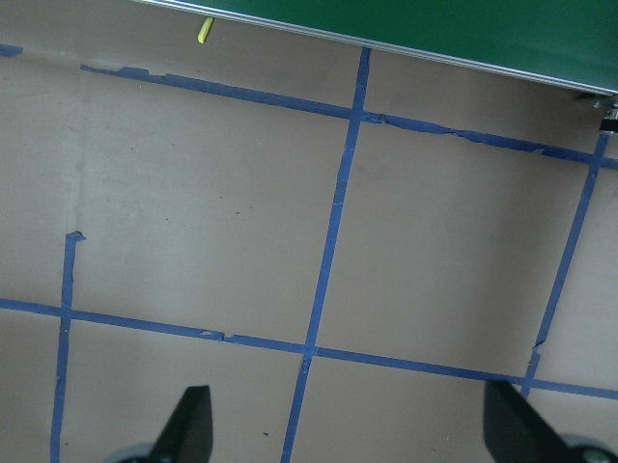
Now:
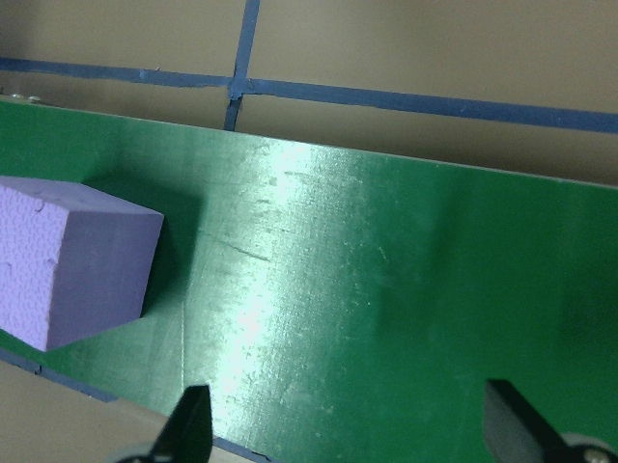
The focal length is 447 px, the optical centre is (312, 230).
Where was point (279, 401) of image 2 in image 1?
out of view
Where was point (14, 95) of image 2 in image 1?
out of view
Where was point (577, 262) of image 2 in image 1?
out of view
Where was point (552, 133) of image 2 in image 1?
out of view
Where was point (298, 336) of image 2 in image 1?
out of view
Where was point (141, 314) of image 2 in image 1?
out of view
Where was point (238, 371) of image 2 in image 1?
out of view
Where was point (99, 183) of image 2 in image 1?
out of view
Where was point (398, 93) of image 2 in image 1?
out of view
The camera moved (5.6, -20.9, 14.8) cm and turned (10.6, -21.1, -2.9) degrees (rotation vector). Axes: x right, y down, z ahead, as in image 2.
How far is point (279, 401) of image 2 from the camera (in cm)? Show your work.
Match in image 1: out of view, so can't triangulate
Estimated depth ~ 21.2 cm
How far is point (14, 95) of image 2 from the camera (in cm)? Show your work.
Match in image 1: out of view, so can't triangulate
Estimated depth ~ 35.8 cm
